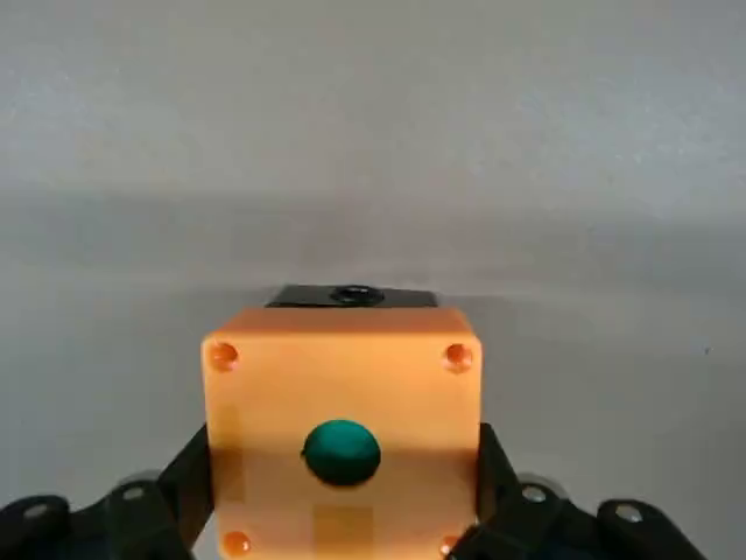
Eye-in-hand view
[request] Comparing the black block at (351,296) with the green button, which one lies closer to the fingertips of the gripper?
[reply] The green button.
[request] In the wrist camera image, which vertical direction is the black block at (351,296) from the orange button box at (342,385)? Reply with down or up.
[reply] Up.
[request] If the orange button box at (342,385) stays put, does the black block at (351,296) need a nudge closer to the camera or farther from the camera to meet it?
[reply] Closer.
